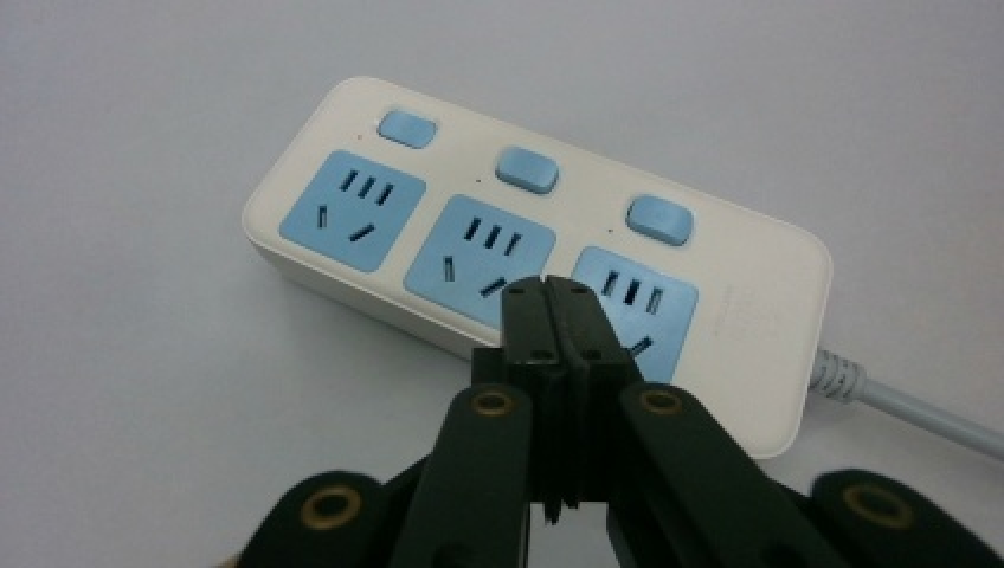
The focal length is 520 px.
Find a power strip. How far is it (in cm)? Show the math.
Location: (420, 204)
Edge pixels: (272, 166), (812, 352)
Size in pixels = sqrt((812 - 272)**2 + (352 - 166)**2) = 571 px
True size ~ 16.6 cm
Depth = focal length * true size / size in pixels = 520 * 16.6 / 571 = 15.1 cm
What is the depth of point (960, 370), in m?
0.16
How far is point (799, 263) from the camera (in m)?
0.15
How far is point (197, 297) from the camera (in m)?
0.17
